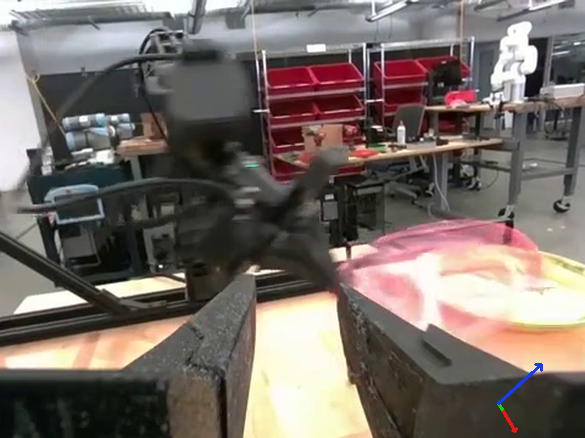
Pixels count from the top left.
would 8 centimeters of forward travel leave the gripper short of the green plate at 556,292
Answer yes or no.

yes

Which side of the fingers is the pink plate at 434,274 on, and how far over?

16.7 centimeters right

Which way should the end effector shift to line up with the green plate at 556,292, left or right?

right

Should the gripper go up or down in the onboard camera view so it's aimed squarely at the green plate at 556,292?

down

